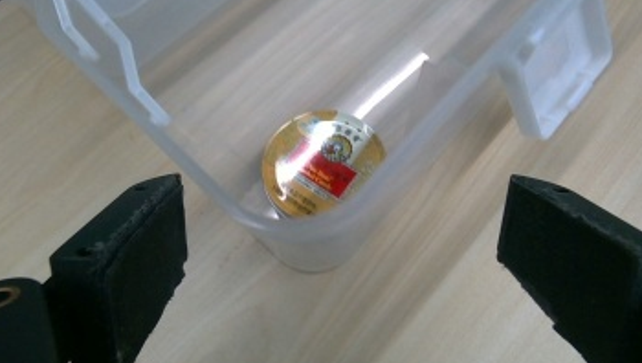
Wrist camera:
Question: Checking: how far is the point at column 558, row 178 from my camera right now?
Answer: 0.239 m

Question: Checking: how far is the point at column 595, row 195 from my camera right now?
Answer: 0.234 m

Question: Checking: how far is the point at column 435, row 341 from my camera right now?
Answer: 0.207 m

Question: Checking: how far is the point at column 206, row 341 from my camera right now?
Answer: 0.212 m

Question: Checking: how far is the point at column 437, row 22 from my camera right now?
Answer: 0.291 m

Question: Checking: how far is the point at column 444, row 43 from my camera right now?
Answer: 0.283 m

